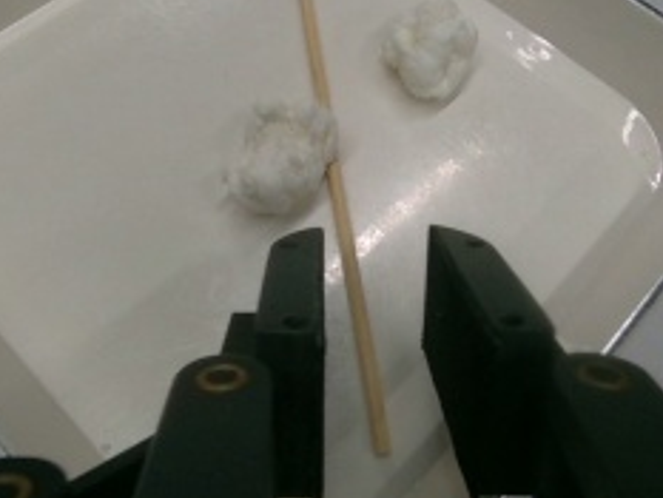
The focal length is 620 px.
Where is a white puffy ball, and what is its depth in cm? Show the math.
Position in the image: (428, 49)
Endpoints: (398, 79), (464, 21)
Apparent span = √((464 - 398)² + (79 - 21)²) = 88 px
Real span ≈ 1.9 cm
Distance = focal length · real span / apparent span = 620 · 1.9 / 88 = 13.4 cm
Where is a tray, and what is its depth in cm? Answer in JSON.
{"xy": [9, 109], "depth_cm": 13.6}
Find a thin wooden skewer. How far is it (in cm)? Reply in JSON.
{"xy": [365, 348], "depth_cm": 11.6}
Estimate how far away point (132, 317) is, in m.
0.12
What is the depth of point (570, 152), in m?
0.14
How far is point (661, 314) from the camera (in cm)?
12.5
